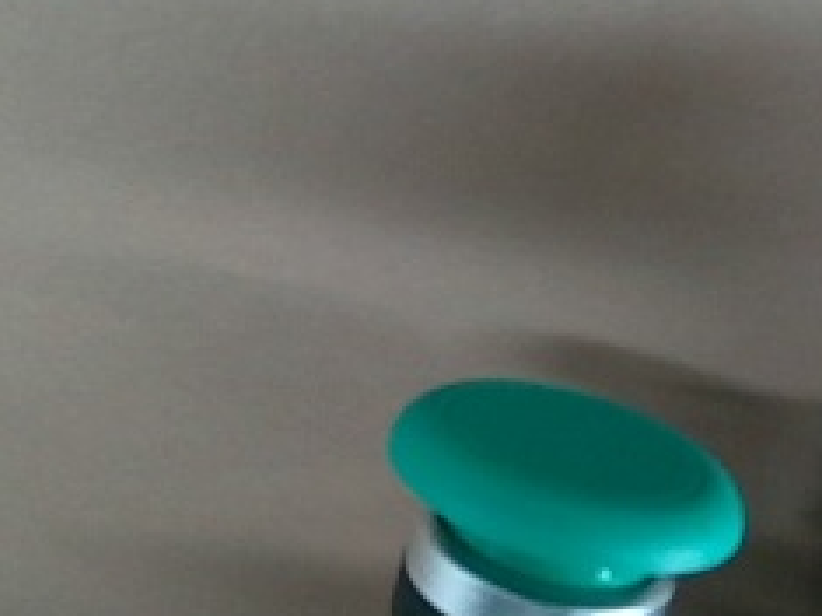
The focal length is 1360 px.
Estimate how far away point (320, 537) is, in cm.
20.8
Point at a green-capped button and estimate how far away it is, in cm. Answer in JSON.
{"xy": [571, 498], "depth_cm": 13.5}
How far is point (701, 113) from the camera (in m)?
0.19
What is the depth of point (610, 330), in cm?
19.5
